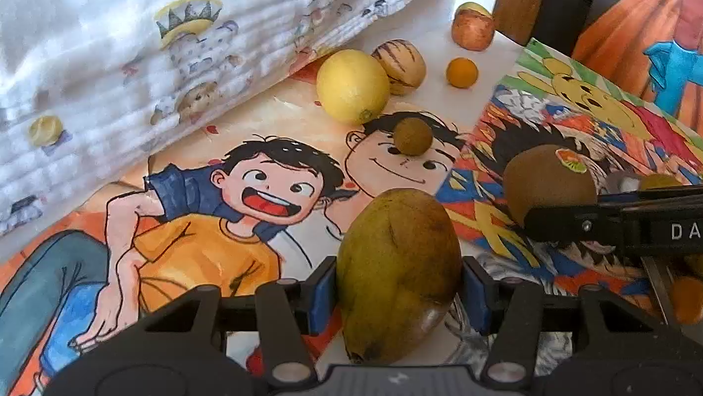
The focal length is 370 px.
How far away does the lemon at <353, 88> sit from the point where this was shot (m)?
0.249 meters
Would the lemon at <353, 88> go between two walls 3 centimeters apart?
No
